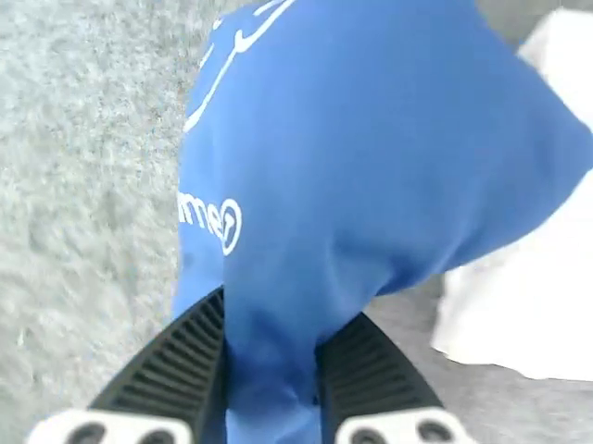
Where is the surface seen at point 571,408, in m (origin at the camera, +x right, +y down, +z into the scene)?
(0.156, 0.110, 0.245)

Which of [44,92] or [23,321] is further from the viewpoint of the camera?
[23,321]

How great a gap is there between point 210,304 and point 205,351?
0.062 ft

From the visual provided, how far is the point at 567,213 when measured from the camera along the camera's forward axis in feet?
0.552

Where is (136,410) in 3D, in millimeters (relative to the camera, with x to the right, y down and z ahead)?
(-32, 35, 79)

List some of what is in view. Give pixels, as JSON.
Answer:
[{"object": "blue shirt", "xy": [388, 167]}]

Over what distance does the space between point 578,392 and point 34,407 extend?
12.86 inches

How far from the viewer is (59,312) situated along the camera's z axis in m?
0.238

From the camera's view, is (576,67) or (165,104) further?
(165,104)

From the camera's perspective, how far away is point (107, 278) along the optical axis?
23.2 centimetres

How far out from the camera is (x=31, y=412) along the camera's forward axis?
0.258 meters

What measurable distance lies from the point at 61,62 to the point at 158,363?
0.575 feet

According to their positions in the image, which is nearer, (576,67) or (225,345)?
(225,345)

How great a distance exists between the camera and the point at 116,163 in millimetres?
213

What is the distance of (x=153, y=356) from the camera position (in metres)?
0.093

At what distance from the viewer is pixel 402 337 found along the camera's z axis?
0.774 feet

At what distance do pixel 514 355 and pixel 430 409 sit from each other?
132 mm

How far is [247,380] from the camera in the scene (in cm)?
10.7
